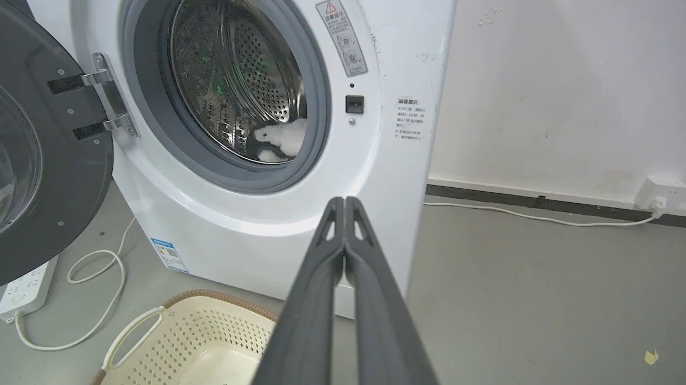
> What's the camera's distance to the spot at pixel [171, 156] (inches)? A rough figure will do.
It's roughly 19 inches from the lens.
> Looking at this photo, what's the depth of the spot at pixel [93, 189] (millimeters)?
Close to 440 millimeters.
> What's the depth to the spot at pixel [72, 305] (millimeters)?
That's 647 millimeters.
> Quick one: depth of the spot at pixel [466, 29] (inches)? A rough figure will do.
27 inches from the camera.
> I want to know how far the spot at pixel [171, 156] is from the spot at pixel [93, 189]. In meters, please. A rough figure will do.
Just about 0.14 meters.
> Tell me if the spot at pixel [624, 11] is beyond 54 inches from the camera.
no
